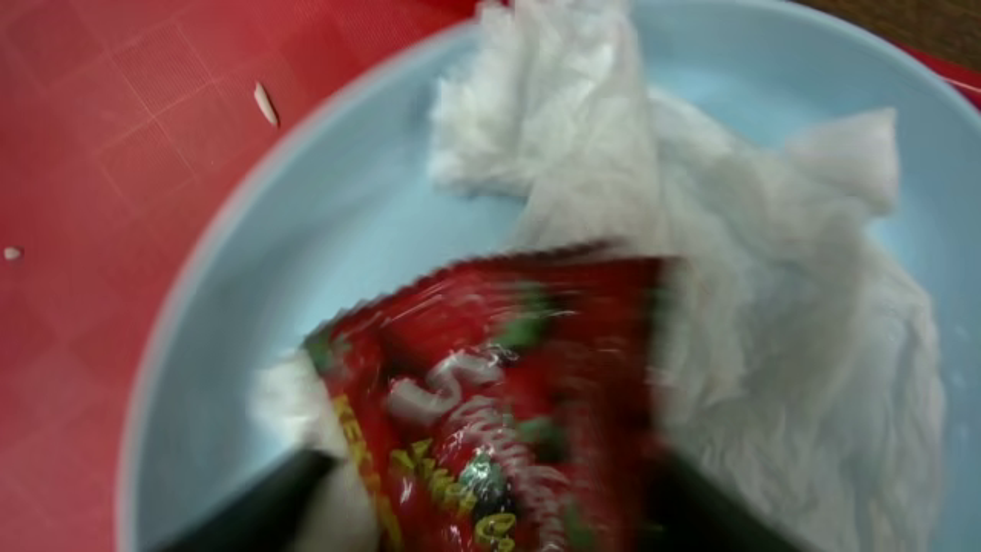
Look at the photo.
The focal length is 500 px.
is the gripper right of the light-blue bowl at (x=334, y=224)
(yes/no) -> Yes
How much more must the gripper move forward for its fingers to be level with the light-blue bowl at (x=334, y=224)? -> 2.2 centimeters
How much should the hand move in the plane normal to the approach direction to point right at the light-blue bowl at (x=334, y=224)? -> Left: 3.0 centimeters and up: 3.8 centimeters
